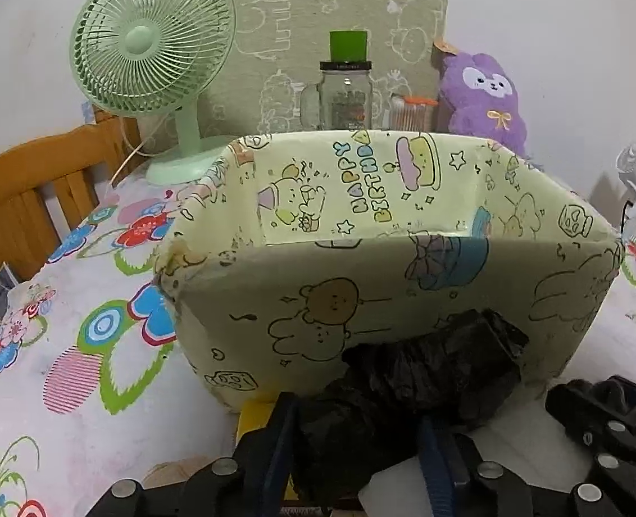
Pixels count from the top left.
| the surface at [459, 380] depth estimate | 9.5 cm |
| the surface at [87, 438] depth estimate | 15.2 cm |
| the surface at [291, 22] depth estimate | 49.4 cm |
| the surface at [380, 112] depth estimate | 58.9 cm |
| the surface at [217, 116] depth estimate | 58.4 cm |
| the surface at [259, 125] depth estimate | 60.0 cm |
